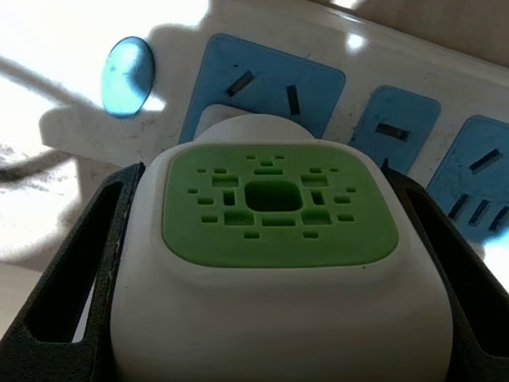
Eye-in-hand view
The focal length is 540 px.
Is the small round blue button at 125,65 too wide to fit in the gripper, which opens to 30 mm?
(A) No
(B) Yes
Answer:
A
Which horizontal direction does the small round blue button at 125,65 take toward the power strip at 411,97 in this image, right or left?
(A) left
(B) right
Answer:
B
